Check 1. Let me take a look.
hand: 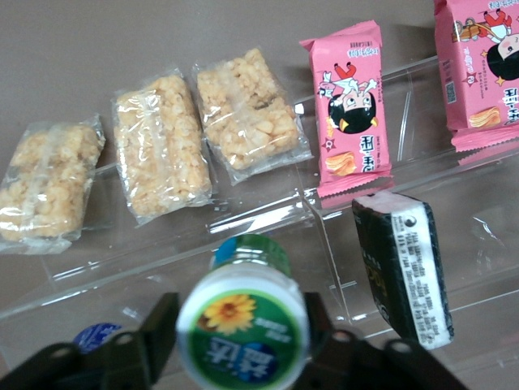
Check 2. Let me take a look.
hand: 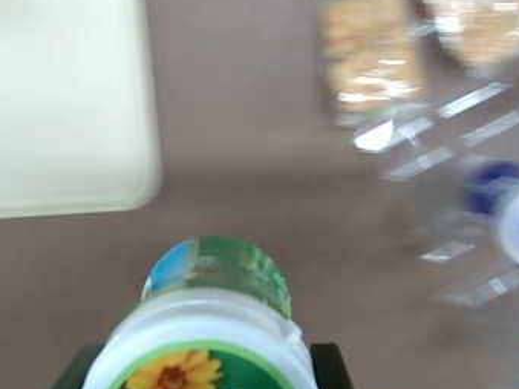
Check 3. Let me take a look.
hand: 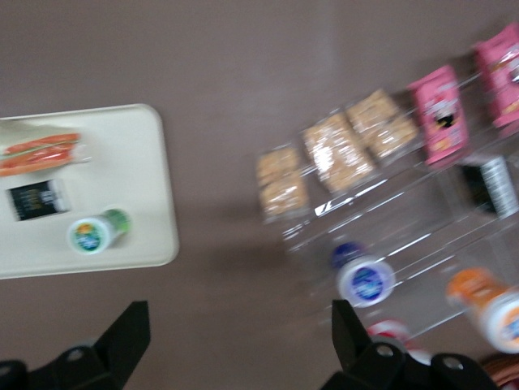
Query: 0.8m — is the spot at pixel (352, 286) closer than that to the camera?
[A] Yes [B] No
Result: A
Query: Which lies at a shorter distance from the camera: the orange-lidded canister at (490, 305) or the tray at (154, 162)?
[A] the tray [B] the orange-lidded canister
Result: B
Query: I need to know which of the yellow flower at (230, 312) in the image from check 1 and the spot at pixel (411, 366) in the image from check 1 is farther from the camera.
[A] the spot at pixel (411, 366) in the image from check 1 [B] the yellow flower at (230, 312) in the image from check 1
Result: B
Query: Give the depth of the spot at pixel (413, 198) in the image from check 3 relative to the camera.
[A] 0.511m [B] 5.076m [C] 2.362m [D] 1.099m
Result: A
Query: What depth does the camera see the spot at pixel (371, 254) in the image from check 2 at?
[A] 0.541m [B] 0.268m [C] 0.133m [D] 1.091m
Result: A
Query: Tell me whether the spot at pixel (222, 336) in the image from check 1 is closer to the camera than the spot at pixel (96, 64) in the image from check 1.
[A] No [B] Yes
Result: B
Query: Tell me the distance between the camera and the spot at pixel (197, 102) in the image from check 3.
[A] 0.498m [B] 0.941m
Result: A
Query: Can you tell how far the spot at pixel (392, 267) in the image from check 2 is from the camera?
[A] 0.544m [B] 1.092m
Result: A
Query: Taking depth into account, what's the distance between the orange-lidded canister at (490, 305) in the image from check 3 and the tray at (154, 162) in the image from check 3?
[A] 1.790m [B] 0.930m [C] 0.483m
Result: C
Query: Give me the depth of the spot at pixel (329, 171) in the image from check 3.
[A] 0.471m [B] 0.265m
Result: A
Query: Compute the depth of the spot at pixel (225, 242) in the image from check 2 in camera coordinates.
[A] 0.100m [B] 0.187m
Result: B
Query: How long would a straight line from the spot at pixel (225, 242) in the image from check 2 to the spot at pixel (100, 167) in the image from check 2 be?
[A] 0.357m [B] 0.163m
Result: A
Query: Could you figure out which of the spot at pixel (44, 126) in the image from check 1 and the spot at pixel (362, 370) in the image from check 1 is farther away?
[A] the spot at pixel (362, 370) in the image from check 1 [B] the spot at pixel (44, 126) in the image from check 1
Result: B
